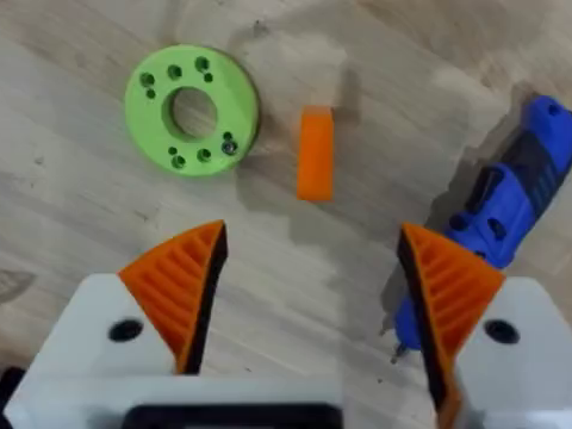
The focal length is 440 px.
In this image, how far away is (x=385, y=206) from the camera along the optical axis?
1.090 ft

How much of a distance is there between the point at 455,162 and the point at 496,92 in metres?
0.055

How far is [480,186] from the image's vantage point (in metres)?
0.297

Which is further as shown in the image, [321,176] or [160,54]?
[160,54]

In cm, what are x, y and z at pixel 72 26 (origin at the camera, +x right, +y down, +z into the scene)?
(-14.4, -12.7, 29.7)

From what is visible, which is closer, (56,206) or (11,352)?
(56,206)

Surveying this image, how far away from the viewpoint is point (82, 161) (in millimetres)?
331

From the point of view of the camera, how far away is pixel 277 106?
309 millimetres

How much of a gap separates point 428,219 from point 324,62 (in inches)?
5.61

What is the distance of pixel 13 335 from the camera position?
0.394 m

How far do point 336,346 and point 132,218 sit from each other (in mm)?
202

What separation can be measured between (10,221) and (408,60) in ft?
1.070

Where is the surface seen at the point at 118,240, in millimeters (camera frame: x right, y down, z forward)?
(-134, 20, 354)

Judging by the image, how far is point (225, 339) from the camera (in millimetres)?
385

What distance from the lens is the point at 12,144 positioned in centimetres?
32.8

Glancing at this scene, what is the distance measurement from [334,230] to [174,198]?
126 mm

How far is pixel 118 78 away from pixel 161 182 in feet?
0.261

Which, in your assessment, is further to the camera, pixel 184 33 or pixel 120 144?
pixel 120 144

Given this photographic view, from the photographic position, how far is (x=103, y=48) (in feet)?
0.986

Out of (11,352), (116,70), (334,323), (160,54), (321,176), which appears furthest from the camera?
(11,352)

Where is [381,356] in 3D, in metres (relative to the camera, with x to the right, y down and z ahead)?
(0.085, 0.126, 0.385)

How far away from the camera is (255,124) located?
300 millimetres

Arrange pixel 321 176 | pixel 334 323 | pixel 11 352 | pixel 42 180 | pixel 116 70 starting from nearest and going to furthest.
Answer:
pixel 321 176
pixel 116 70
pixel 42 180
pixel 334 323
pixel 11 352
